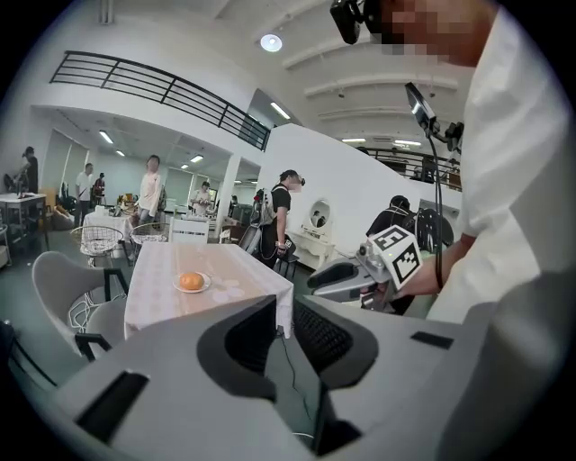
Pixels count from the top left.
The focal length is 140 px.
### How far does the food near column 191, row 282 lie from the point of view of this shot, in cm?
About 40.9 cm.

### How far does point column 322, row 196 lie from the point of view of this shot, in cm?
About 277.8 cm.

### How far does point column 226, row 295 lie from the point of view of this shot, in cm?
About 47.1 cm.

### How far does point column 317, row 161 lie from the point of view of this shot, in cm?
About 286.6 cm.

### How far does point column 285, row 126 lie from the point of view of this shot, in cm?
About 343.1 cm.

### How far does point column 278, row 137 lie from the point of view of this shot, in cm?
About 356.7 cm.

